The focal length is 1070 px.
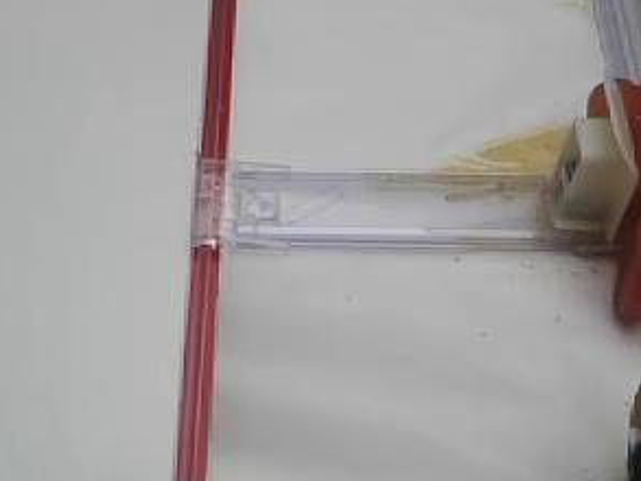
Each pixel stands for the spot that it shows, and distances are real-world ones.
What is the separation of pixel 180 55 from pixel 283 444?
182mm

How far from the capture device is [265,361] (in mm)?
370

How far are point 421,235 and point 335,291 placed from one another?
0.041 meters

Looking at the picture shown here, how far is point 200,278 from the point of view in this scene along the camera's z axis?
0.388 m

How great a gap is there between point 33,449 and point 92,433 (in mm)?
20

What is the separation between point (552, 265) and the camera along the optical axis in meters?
0.397

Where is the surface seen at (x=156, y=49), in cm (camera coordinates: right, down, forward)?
(-6.9, -8.1, 45.3)

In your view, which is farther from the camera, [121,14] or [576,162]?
[121,14]

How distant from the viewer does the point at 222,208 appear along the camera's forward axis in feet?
1.335

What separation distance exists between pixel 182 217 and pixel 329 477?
0.117m

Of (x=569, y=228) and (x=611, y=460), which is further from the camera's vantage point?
(x=569, y=228)

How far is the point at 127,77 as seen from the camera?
44.3 centimetres

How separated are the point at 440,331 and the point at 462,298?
16 mm

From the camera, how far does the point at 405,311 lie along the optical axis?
0.383 meters

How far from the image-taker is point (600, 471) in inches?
13.82

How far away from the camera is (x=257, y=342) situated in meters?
0.374

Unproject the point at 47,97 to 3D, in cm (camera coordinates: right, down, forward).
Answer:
(-11.2, -5.8, 43.5)

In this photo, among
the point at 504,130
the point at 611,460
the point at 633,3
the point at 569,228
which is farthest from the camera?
the point at 633,3

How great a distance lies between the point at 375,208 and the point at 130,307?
100 mm

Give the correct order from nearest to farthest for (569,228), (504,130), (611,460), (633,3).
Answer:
(611,460) < (569,228) < (504,130) < (633,3)

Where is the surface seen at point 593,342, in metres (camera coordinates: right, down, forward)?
(0.096, 0.036, 0.379)

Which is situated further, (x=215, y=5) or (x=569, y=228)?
(x=215, y=5)

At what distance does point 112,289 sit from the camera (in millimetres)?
384
